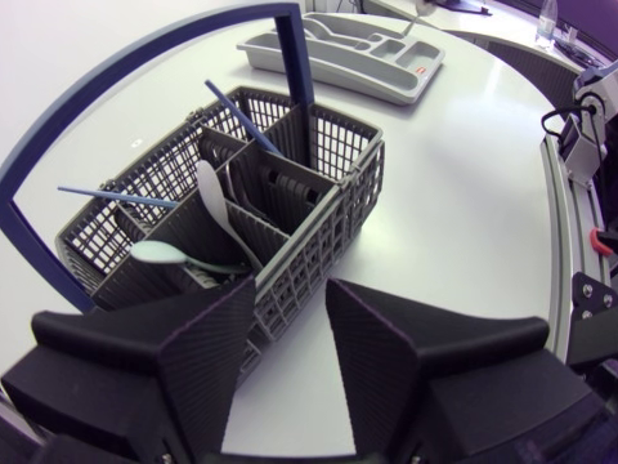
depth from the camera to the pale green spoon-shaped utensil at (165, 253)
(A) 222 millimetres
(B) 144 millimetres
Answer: (B)
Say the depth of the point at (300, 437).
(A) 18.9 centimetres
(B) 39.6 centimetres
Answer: (A)
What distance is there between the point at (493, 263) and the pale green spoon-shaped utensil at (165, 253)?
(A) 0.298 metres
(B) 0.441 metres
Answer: (A)
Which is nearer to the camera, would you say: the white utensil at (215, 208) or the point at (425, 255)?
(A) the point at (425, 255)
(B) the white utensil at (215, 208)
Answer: (B)
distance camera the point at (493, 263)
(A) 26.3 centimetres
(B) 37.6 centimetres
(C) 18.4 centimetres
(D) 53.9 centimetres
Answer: (A)
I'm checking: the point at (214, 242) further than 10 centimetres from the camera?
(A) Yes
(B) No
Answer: (A)
